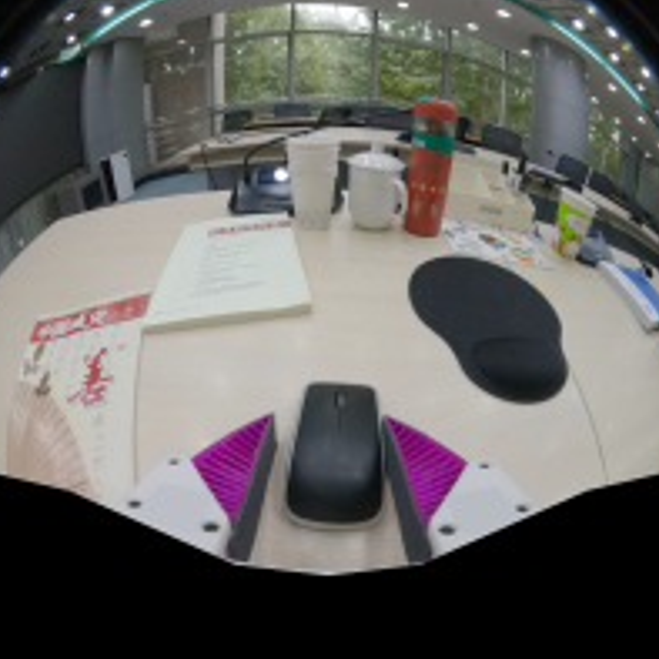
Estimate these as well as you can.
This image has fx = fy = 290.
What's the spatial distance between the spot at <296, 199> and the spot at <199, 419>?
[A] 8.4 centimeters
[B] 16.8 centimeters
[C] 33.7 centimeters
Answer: [C] 33.7 centimeters
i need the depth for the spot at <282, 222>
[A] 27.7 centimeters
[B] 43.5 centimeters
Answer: [B] 43.5 centimeters
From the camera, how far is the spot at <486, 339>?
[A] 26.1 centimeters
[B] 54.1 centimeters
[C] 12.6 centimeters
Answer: [A] 26.1 centimeters
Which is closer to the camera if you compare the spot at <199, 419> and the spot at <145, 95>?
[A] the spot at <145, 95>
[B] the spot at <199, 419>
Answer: [B] the spot at <199, 419>
